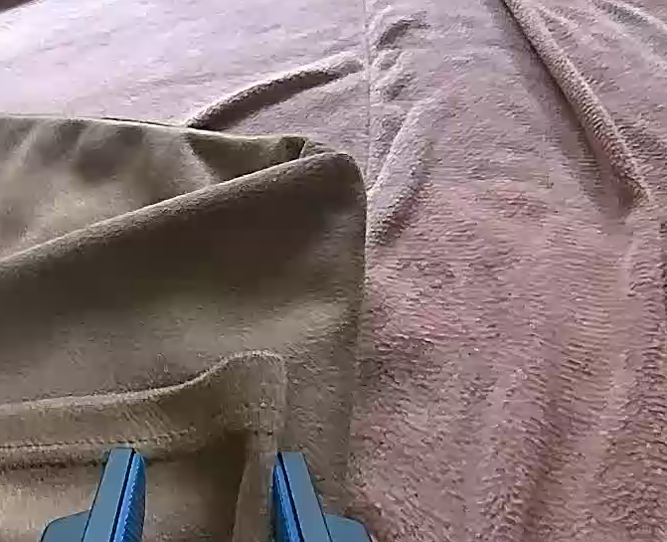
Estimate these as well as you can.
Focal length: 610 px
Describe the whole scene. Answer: A folded olive-brown cloth lies on the left, on top of a wrinkled, fuzzy pink fabric that fills the rest of the view. Two blue gripper fingers reach in from the bottom edge, in front of the folded cloth.
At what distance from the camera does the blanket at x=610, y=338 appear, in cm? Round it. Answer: 15
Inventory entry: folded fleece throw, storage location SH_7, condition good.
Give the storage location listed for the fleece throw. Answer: SH_7
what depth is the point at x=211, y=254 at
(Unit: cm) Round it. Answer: 16
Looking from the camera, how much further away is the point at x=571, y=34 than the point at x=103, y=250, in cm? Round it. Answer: 8
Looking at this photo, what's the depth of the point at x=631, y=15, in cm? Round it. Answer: 26
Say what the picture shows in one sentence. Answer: The picture shows a folded olive-brown cloth on a rumpled pink fabric, with a pair of blue gripper fingers at the bottom.
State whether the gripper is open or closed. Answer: It is open.
